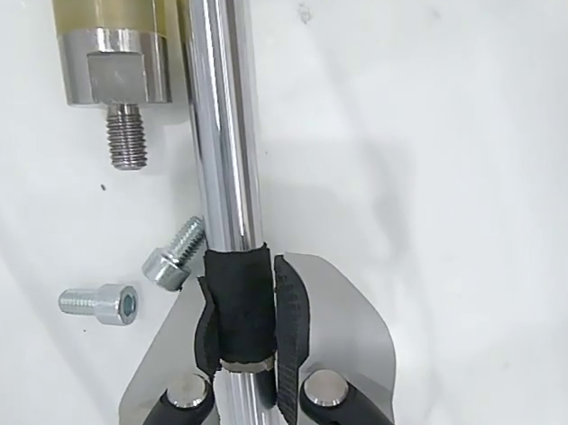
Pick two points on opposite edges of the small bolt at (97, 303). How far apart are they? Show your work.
Physical size ≈ 2.4 cm
Edges: (58, 302), (137, 305)
Size in the image = √((137 - 58)² + (305 - 302)²) = 79 px
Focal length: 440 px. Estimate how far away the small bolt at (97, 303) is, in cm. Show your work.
Distance from the camera = focal length × physical size / size in the image = 440 × 2.4 / 79 = 13.4 cm
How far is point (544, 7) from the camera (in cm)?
11.0
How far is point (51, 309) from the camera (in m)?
0.14
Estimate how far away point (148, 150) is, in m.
0.12
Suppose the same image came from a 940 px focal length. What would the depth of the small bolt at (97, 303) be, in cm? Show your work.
Distance from the camera = focal length × physical size / size in the image = 940 × 2.4 / 79 = 28.6 cm
